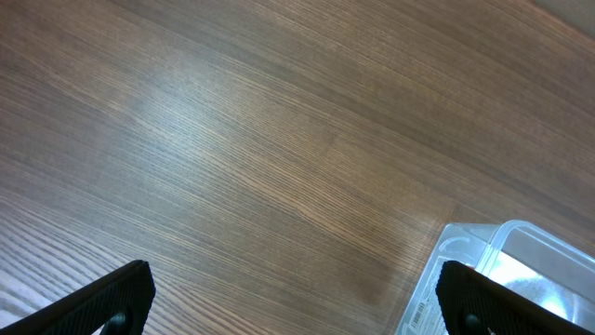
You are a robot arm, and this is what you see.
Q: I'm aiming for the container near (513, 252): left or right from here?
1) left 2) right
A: 2
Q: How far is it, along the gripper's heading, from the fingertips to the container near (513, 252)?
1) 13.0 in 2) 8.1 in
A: 2
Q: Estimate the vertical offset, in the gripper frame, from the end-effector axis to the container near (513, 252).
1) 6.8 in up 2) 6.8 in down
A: 2
